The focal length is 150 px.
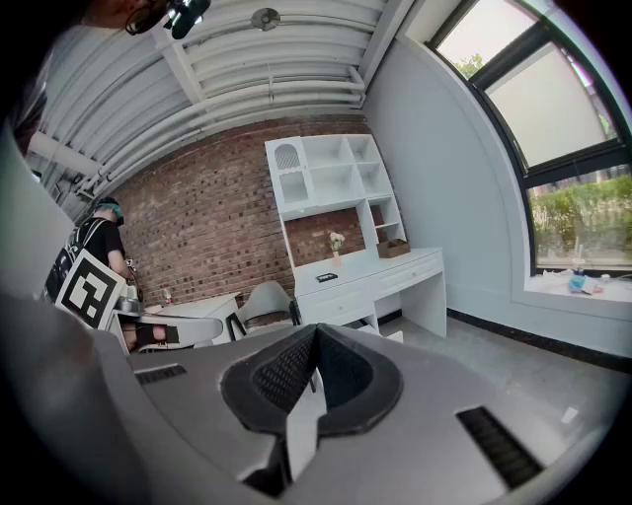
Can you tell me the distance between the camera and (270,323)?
1.333 metres

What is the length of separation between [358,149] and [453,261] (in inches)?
56.39

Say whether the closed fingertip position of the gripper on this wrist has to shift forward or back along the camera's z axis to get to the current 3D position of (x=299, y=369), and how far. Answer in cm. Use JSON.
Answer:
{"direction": "back", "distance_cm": 2.6}

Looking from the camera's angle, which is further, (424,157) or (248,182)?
(248,182)

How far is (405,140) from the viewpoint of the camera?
114.7 centimetres

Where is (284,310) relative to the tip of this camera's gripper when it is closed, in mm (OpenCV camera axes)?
(-261, 444, 1080)

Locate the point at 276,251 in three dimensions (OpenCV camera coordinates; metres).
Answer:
(-0.383, 0.001, 1.370)

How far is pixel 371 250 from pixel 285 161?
105.5 centimetres

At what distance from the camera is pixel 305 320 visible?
71.8 cm

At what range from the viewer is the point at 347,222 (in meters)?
1.474

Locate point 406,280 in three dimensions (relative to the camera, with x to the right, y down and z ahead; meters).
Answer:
(0.534, 0.178, 0.808)

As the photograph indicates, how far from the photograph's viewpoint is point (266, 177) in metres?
1.378

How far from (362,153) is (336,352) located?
1.792 meters

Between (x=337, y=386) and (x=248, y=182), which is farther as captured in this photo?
(x=248, y=182)

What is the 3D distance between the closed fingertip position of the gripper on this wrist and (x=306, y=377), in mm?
42

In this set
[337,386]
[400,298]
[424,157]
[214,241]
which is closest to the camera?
[337,386]

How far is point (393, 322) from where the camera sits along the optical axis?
1.399 meters

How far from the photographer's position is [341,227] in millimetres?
1463

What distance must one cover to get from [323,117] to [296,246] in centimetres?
166.5

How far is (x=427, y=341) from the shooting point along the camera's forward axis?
95.6 centimetres

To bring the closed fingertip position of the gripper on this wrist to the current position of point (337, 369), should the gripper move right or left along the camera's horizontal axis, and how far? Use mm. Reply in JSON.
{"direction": "right", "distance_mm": 20}

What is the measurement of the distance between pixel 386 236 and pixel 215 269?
5.652 ft

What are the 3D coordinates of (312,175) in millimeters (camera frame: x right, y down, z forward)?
(-38, -654, 1203)

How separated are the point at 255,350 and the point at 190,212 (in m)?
1.811

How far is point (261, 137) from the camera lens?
54.66 inches

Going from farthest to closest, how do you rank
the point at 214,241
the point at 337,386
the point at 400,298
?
1. the point at 400,298
2. the point at 214,241
3. the point at 337,386

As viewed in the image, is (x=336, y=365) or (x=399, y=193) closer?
(x=336, y=365)
